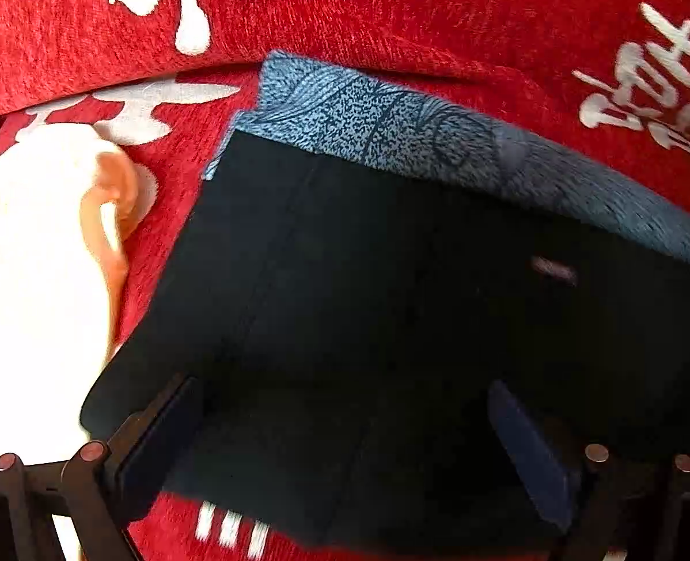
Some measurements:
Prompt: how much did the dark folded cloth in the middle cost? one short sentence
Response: I can't tell its price from a photo.

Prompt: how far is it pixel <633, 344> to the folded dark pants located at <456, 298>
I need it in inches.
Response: 4.0 inches.

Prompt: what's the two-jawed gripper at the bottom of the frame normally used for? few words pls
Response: grasping and holding objects

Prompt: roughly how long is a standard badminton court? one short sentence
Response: A standard badminton court is about 13.4 metres long.

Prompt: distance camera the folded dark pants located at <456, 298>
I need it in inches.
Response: 5.7 inches.

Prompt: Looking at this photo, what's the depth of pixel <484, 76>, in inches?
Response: 8.0 inches.

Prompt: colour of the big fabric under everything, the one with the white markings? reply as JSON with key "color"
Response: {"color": "red"}

